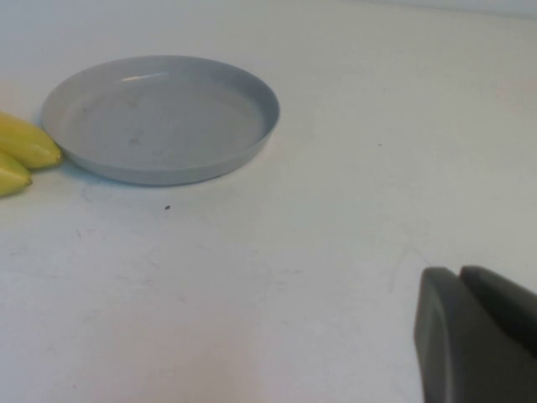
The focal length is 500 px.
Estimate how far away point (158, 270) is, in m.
0.323
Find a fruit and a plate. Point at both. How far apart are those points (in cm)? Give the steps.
Fruit: at (23, 140), depth ≈ 37.6 cm
Plate: at (148, 119), depth ≈ 45.3 cm
Difference across the image ≈ 8.0 cm
Depth difference = 45.3 − 37.6 = 7.7 cm
Distance = √(difference across the image² + depth difference²) = √(8.0² + 7.7²) = 11.1 cm
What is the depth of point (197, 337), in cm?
28.8
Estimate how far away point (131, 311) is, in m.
0.299
